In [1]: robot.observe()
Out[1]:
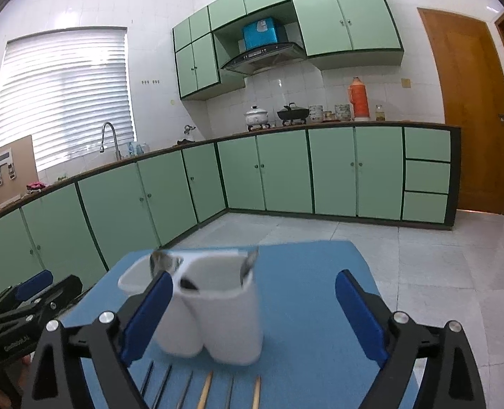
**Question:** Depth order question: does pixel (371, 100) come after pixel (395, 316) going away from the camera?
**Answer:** yes

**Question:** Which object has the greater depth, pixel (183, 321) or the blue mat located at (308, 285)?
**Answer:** It's the blue mat located at (308, 285).

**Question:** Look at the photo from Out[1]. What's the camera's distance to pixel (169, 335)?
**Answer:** Roughly 8.3 in from the viewpoint.

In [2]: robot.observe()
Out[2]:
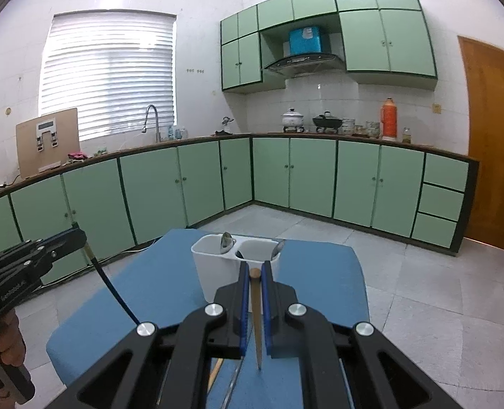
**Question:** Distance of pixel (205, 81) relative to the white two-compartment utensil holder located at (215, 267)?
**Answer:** Estimated: 98.0 in.

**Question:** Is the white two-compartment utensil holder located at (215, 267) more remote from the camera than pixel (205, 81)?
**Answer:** no

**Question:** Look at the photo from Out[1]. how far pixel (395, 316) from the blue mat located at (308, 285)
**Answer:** 11.3 in or so.

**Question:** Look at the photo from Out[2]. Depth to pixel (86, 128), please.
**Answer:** It's 55.7 in away.

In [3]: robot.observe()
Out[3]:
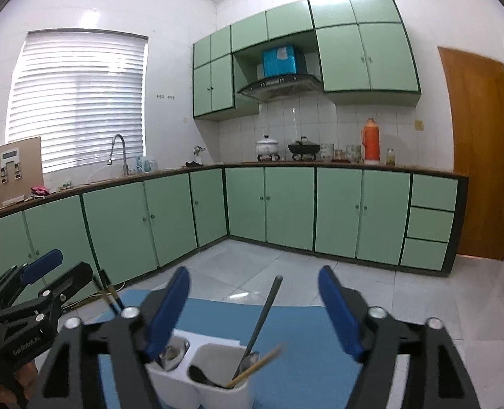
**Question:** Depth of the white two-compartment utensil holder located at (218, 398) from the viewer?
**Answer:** Its depth is about 6.6 in.

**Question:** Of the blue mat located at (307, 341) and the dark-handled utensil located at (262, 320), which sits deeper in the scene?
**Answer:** The blue mat is farther.

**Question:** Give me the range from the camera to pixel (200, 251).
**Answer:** Looks like 78.8 in.

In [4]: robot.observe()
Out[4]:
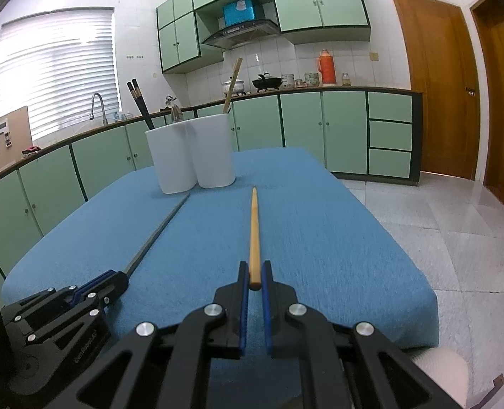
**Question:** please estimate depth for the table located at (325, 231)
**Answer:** That's 8.3 in.

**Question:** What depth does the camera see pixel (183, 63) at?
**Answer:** The depth is 81.3 in.

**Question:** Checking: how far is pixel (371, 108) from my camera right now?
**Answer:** Its depth is about 54.1 in.

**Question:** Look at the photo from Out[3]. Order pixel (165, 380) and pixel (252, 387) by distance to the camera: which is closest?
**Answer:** It looks like pixel (165, 380) is nearer.

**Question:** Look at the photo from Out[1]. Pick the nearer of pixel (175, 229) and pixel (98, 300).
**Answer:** The closer one is pixel (98, 300).

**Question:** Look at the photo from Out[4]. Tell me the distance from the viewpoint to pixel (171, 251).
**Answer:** Estimated at 8.4 in.

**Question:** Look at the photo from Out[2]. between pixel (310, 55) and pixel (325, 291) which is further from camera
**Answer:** Pixel (310, 55) is more distant.

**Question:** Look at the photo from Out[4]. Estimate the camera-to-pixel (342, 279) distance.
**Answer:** Looks like 5.9 in.

